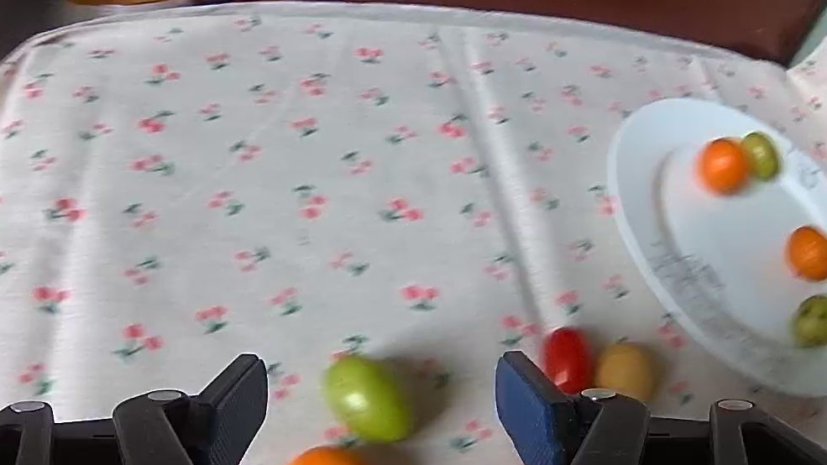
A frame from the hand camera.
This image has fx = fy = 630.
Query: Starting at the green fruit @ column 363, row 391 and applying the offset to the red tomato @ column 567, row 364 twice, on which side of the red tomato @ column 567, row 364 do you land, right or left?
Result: right
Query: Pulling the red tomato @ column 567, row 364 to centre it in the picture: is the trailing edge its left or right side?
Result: right
